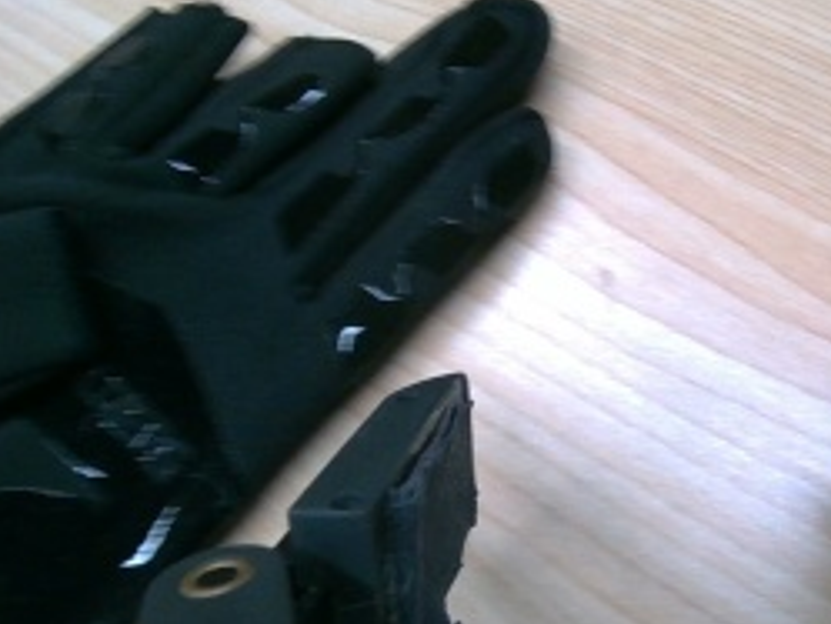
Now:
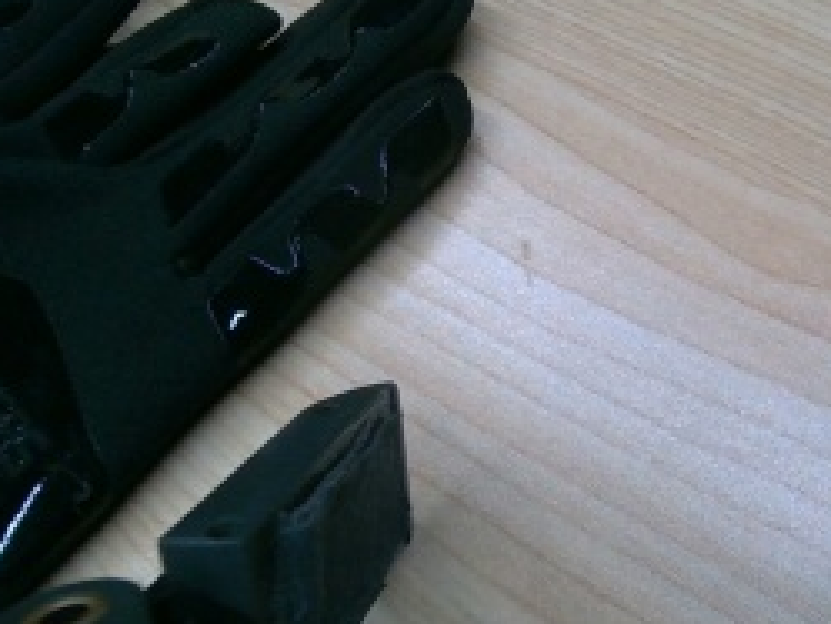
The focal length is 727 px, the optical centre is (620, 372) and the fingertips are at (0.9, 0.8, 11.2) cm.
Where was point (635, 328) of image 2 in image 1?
[711, 354]
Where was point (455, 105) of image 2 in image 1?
[538, 139]
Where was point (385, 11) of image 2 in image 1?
[474, 52]
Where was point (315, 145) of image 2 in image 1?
[413, 178]
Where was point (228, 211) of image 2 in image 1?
[337, 240]
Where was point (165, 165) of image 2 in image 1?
[279, 196]
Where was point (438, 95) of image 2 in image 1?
[525, 130]
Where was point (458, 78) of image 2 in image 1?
[537, 112]
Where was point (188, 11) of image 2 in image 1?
[291, 49]
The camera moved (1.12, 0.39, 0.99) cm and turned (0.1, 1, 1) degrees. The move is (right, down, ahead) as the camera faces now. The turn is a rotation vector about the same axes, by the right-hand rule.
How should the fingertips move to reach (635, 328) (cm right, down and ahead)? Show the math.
Match in image 1: (711, 354)
Lens distortion: small
With the camera's turn undone = (711, 354) rotated by (-0.1, -1, -1) degrees = (698, 354)
Parallax in x = 698 − 635 = 63 px
Pixels from centre = 698 − 620 = 78 px
Depth = (focal length × move right − pixels from centre × move ahead) ÷ parallax = (727 × 1.12 − 78 × 0.99) ÷ 63 = (814.24 − 77.22) ÷ 63 = 737.02 ÷ 63 = 11.7 cm
Right of the camera = (x − centre x) × depth ÷ focal length = (635 − 620) × 11.7 ÷ 727 = 0.2 cm
Down from the camera = (y − centre y) × depth ÷ focal length = (328 − 372) × 11.7 ÷ 727 = -0.7 cm
Offset = (right, down, depth) − fingertips = (0.2, -0.7, 11.7) − (0.9, 0.8, 11.2) = (-0.7, -1.5, 0.5) cm
Between the fingers? maybe
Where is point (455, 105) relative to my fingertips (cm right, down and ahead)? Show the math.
Match in image 1: (538, 139)
Lens distortion: small
With the camera's turn undone = (538, 139) rotated by (-0.1, -1, -1) degrees = (521, 141)
Parallax in x = 521 − 455 = 66 px
Pixels from centre = 521 − 620 = -99 px
Depth = (focal length × move right − pixels from centre × move ahead) ÷ parallax = (727 × 1.12 − (-99) × 0.99) ÷ 66 = (814.24 − (-98.01)) ÷ 66 = 912.25 ÷ 66 = 13.8 cm
Right of the camera = (x − centre x) × depth ÷ focal length = (455 − 620) × 13.8 ÷ 727 = -3.1 cm
Down from the camera = (y − centre y) × depth ÷ focal length = (105 − 372) × 13.8 ÷ 727 = -5.1 cm
Offset = (right, down, depth) − fingertips = (-3.1, -5.1, 13.8) − (0.9, 0.8, 11.2) = (-4.0, -5.9, 2.6) cm
Between the fingers? no
